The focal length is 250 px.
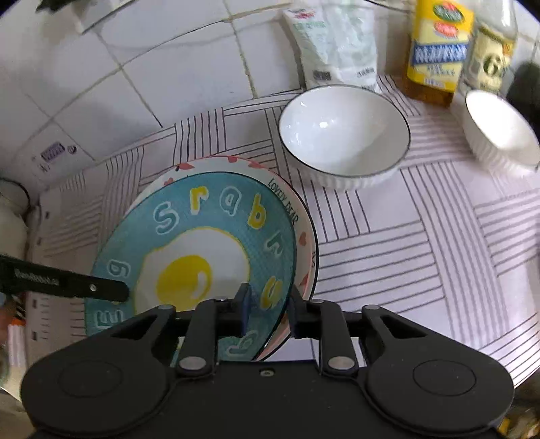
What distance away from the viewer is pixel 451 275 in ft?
0.59

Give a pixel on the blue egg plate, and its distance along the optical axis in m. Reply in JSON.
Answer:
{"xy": [202, 243], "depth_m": 0.204}

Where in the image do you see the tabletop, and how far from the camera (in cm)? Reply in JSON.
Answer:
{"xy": [405, 256], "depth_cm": 19.7}

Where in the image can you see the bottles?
(435, 47)

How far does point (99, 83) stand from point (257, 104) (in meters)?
0.23

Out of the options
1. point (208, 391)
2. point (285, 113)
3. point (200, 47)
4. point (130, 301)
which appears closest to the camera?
point (208, 391)

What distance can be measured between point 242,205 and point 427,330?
158 mm

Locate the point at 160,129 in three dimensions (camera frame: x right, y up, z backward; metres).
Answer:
(-0.161, 0.159, -0.335)

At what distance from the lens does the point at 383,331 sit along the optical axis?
69 mm

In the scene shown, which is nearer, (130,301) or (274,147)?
(130,301)

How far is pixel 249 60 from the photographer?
10.50 inches

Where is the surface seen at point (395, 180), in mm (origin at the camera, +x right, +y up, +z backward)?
(131, 54, -226)

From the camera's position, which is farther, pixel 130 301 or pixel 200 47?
pixel 200 47

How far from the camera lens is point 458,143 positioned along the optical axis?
22.7 centimetres

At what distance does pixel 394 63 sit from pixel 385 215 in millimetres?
255

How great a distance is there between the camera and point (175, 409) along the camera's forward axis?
0.133ft

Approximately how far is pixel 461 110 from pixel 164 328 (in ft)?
1.35

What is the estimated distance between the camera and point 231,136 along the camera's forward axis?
0.965 feet

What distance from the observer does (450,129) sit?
0.24 metres

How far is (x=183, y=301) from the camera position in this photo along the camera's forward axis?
0.618 ft
